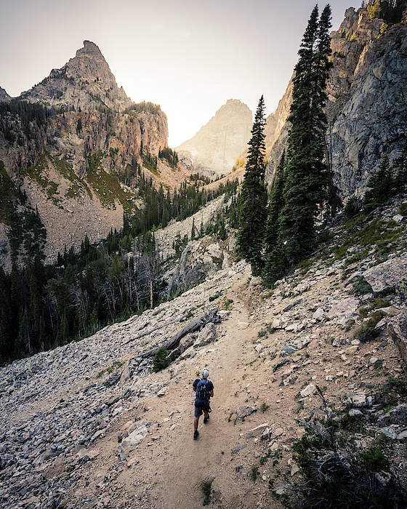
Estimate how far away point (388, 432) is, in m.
3.799
